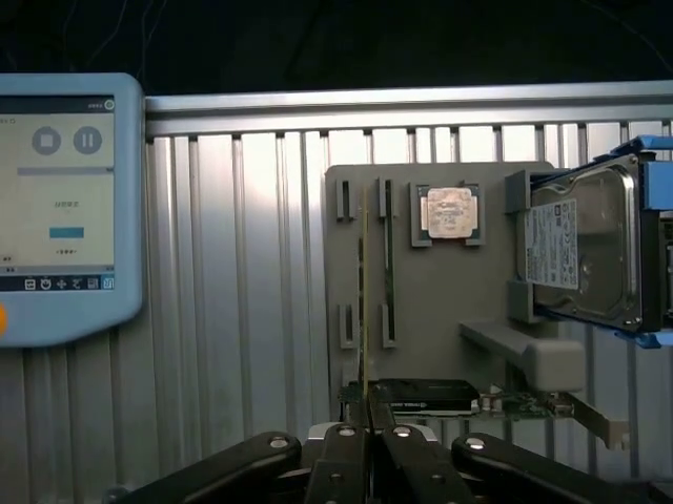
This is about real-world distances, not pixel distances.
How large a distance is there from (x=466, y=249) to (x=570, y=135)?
0.146 meters

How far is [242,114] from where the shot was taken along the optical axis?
0.378 meters

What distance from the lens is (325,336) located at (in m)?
0.376

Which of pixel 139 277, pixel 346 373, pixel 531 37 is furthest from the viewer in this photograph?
pixel 531 37

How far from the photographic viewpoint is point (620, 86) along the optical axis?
381 millimetres

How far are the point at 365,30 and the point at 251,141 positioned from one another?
985 mm

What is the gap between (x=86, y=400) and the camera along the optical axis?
37.5cm

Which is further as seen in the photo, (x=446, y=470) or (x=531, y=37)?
(x=531, y=37)

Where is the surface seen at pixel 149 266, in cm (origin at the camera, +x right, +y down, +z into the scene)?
(-16.9, 0.8, 37.7)

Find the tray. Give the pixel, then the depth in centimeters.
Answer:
(431, 305), 37.1 centimeters

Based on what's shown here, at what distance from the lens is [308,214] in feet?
1.238

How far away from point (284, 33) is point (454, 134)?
0.995 meters

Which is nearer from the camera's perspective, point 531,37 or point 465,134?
point 465,134

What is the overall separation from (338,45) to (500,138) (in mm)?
950

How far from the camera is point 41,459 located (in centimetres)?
37.3

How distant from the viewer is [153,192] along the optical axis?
378 mm

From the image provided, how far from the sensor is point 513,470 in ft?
0.285

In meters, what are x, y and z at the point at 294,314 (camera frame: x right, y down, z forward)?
(-0.037, 0.052, 0.376)
